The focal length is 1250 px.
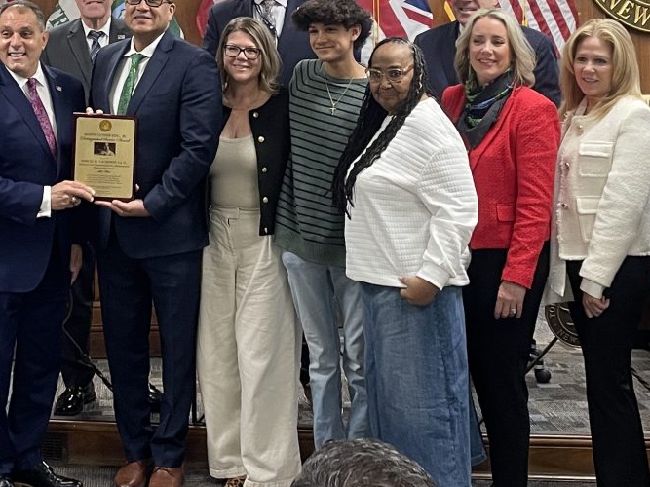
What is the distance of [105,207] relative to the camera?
12.6ft

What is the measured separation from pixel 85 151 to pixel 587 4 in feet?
17.3

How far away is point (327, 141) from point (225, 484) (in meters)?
1.19

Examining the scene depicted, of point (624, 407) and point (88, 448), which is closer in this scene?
point (624, 407)

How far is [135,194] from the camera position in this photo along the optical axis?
3.78 m

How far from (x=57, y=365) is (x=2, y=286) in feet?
1.21

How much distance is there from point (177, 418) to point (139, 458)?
8.0 inches

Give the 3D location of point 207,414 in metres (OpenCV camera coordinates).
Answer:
(-0.38, 0.55, 3.99)

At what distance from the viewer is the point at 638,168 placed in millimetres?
3337

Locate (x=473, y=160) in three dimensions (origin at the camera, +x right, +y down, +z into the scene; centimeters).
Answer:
(41, -23, 347)

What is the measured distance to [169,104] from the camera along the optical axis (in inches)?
148

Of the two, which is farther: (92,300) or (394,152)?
(92,300)

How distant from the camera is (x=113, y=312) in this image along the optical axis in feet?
12.9

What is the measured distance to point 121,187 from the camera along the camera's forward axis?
3730mm

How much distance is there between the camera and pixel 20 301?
3.85m

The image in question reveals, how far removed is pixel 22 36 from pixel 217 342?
1127 millimetres

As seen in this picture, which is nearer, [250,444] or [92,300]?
[250,444]

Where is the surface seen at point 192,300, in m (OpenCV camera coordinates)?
(-0.42, 0.18, 3.91)

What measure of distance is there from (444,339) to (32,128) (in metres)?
1.40

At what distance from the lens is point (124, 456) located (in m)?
4.28

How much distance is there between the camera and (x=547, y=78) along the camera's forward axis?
4.09m
